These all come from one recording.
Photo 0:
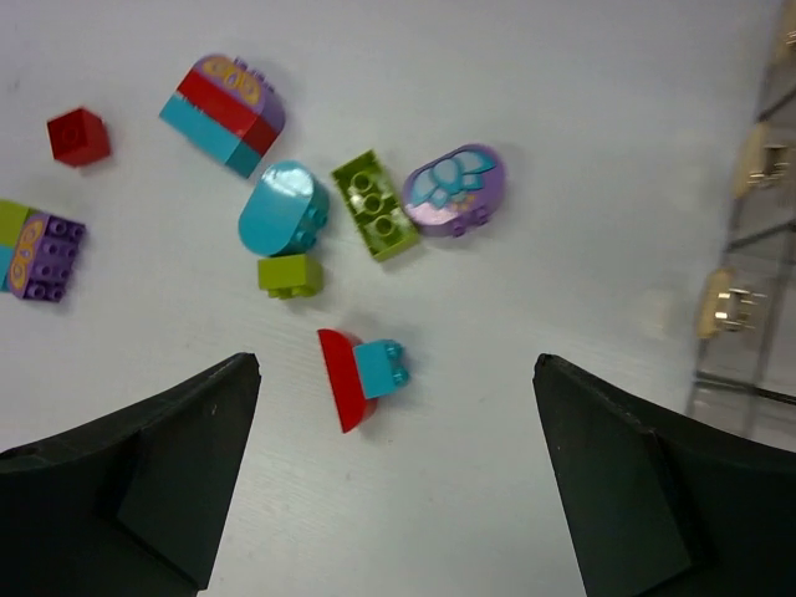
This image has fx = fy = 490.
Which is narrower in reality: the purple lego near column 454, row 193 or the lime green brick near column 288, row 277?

the lime green brick

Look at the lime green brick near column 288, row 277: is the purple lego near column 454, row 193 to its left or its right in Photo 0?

right

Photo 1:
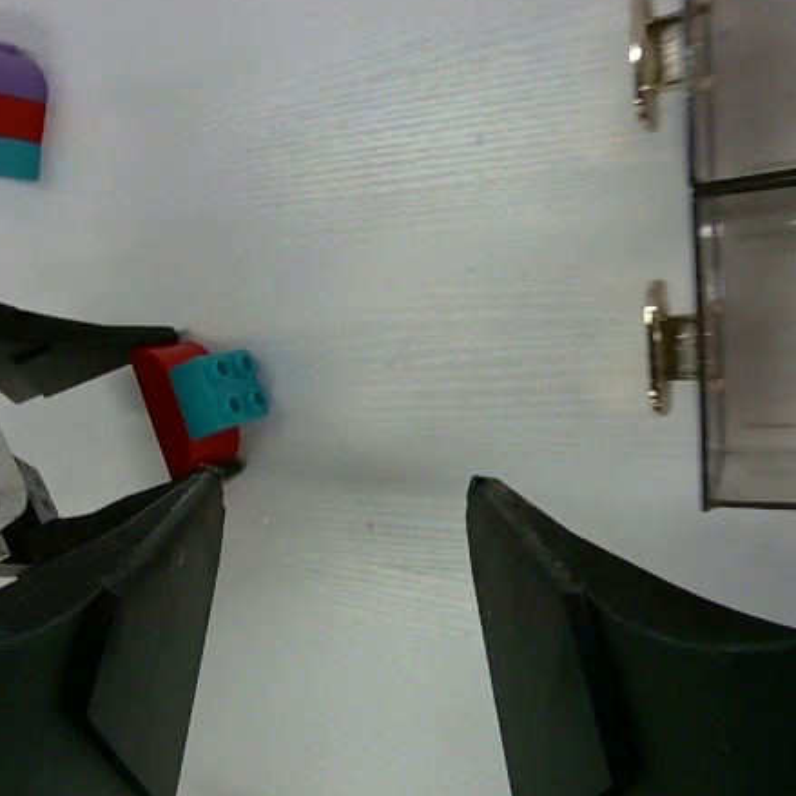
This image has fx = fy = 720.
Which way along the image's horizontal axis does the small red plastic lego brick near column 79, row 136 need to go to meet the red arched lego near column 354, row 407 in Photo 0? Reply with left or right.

right

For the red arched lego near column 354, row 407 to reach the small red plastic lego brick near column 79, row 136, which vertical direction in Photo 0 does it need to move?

up

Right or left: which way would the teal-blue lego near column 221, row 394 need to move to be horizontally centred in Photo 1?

right

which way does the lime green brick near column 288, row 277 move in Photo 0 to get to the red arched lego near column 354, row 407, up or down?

down

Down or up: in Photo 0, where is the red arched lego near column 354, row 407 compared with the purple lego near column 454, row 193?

down

